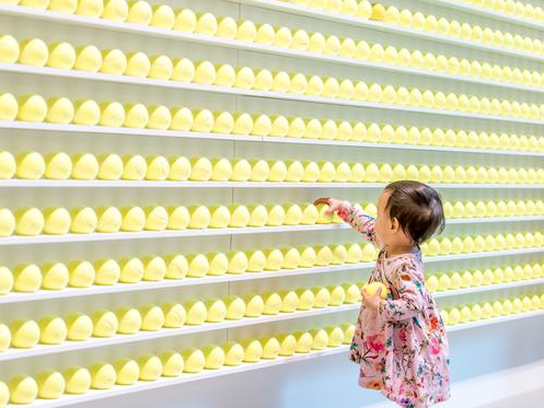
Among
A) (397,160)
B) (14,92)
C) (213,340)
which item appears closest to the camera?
(14,92)

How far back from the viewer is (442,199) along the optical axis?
18.9ft

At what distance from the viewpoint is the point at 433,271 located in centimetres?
583

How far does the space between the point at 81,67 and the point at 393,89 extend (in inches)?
79.3

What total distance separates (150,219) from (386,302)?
1.11m

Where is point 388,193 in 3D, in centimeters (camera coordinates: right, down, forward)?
(52, -5, 459)

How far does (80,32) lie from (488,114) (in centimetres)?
283

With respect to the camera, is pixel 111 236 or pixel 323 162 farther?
pixel 323 162

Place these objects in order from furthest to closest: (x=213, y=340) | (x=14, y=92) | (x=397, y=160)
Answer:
(x=397, y=160) → (x=213, y=340) → (x=14, y=92)

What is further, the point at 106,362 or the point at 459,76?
the point at 459,76

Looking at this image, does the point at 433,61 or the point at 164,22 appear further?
the point at 433,61

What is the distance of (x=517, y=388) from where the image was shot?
21.4ft

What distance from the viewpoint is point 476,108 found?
19.0 feet

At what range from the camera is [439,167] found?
5.58 meters

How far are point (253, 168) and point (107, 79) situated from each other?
3.11 feet

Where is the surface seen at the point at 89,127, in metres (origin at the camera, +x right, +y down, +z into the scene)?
(-0.65, -0.27, 3.66)

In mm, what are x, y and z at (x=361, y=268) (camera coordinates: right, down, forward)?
(460, 331, 5246)

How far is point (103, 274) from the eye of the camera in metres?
3.82

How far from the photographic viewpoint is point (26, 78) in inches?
145

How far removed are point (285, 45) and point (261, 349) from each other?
53.5 inches

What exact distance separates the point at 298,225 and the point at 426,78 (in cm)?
142

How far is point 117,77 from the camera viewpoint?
3.74 m

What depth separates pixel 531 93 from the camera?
655 cm
